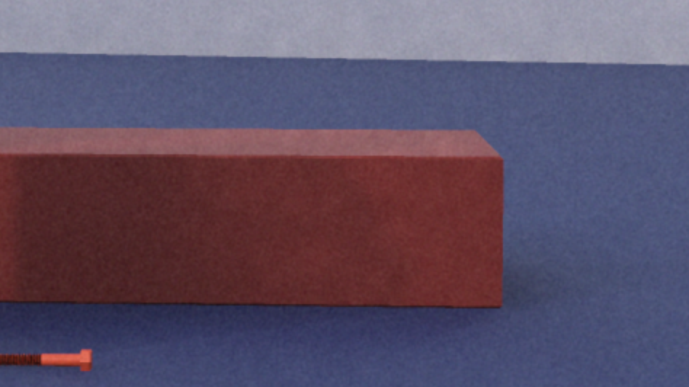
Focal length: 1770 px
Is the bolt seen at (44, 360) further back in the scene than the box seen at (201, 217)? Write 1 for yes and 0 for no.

0

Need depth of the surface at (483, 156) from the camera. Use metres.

0.517

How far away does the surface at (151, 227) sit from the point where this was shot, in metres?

0.518

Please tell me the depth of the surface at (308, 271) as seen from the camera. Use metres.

0.519

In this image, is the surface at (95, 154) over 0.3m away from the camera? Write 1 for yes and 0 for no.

1

